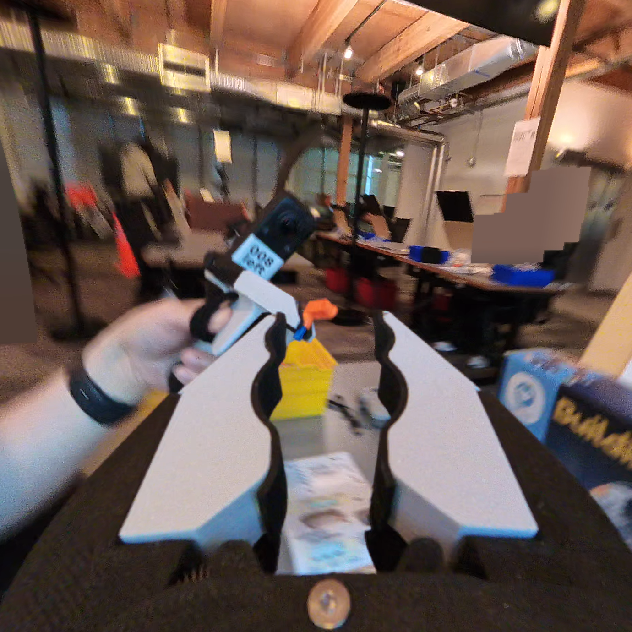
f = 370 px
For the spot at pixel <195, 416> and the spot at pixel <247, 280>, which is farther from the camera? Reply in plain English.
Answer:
The spot at pixel <247, 280> is the more distant one.
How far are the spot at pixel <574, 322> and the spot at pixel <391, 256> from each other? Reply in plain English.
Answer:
I'd say 2.83 metres.
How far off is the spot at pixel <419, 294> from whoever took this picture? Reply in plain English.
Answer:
The camera is 3.58 metres from the spot at pixel <419, 294>.
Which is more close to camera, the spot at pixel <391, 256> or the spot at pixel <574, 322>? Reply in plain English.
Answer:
The spot at pixel <391, 256> is closest.
